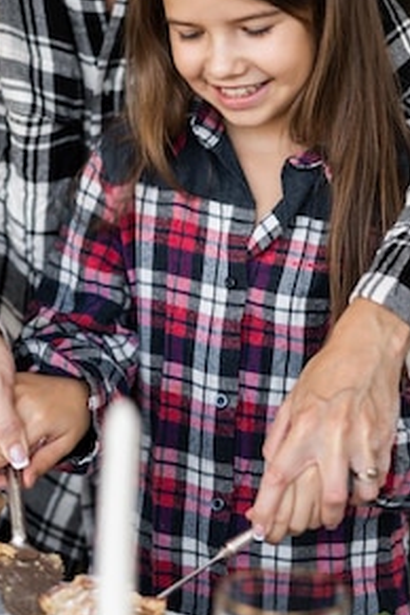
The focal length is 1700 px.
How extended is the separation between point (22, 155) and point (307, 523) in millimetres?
712

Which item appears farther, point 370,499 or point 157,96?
point 157,96

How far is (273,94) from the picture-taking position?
1.80m

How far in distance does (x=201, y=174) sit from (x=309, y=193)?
0.47ft

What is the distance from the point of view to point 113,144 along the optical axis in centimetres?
203

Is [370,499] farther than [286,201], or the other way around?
[286,201]

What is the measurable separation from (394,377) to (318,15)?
42cm

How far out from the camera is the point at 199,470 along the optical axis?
6.33ft

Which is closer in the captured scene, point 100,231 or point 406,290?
point 406,290

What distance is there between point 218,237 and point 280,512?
495 mm

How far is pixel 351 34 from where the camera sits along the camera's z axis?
181 cm

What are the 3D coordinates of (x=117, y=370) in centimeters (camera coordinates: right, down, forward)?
(-10, 7, 191)

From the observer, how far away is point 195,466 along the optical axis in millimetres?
1934

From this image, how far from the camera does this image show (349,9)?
180 centimetres

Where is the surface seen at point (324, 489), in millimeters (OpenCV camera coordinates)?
(105, 160, 1523)

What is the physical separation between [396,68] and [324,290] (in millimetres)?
264

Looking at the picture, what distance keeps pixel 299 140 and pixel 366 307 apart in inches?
11.9

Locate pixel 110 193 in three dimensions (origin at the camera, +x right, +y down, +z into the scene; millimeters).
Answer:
(-111, -134, 2003)

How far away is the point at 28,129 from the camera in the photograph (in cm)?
204

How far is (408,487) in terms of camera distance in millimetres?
1720

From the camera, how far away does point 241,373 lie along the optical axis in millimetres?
1917
